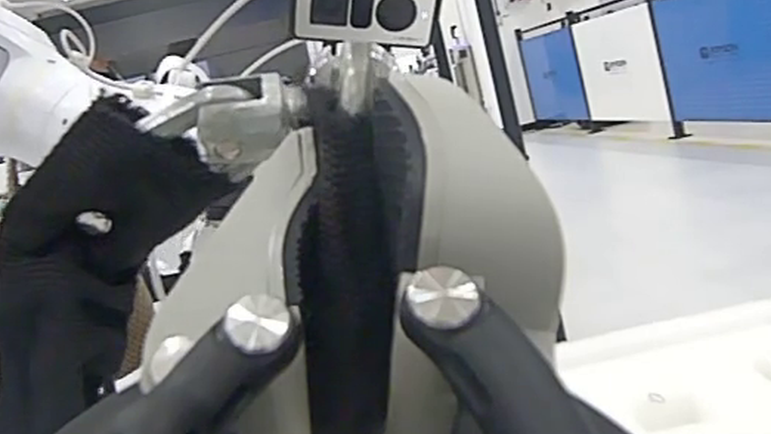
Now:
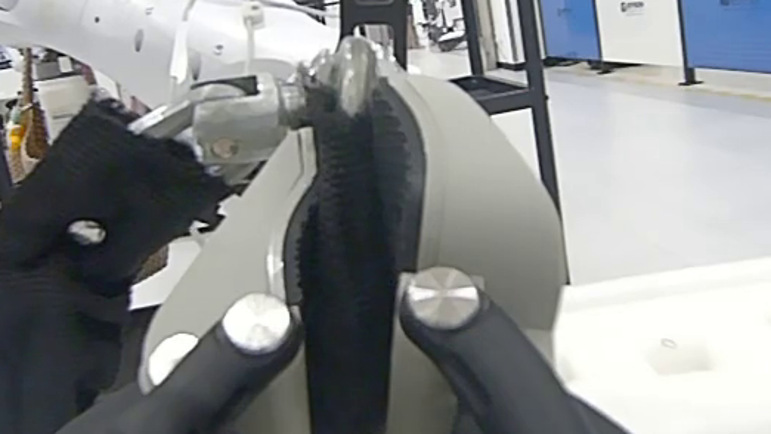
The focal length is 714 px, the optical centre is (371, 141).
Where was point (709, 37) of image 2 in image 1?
[693, 90]
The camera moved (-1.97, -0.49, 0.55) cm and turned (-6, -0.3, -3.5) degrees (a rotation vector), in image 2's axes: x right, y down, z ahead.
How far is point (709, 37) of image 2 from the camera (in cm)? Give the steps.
Match in image 1: (693, 90)
Lens distortion: too large to triangulate
Depth ≈ 440.9 cm
